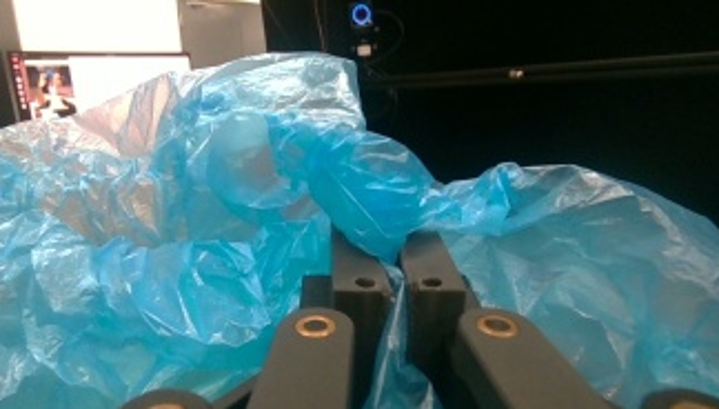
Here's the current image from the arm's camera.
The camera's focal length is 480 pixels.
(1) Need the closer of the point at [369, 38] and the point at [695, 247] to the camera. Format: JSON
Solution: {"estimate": "point at [695, 247]"}
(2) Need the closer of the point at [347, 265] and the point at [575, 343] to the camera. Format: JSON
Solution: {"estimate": "point at [347, 265]"}
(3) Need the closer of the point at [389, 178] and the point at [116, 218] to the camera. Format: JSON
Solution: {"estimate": "point at [389, 178]"}
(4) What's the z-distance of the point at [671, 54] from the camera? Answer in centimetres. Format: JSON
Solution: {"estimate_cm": 98.8}
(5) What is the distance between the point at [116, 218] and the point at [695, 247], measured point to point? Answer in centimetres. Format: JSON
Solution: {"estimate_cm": 18.0}
